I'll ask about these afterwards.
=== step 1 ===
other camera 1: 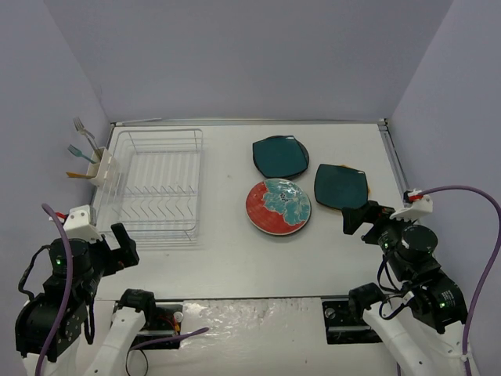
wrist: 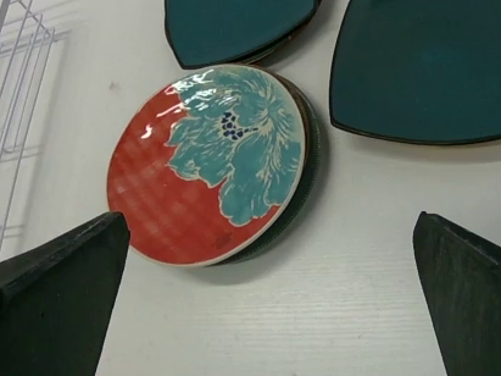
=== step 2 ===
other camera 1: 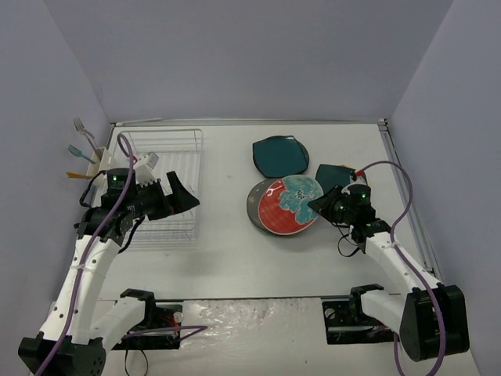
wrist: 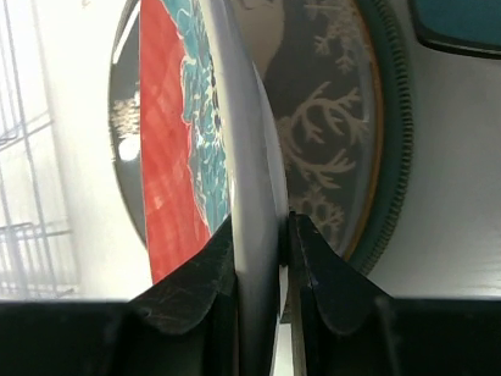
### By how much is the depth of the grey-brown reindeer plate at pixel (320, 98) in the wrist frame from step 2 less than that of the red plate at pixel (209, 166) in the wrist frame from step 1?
25.8 cm

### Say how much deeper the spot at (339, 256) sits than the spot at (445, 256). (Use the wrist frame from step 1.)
30.4 cm

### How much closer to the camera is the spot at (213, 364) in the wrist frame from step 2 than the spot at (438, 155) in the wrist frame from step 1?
34.9 cm

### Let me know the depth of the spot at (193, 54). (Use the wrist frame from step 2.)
20.7 cm

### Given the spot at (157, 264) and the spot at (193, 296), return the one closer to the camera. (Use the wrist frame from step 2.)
the spot at (193, 296)

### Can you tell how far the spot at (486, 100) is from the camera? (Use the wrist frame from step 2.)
18.5 cm

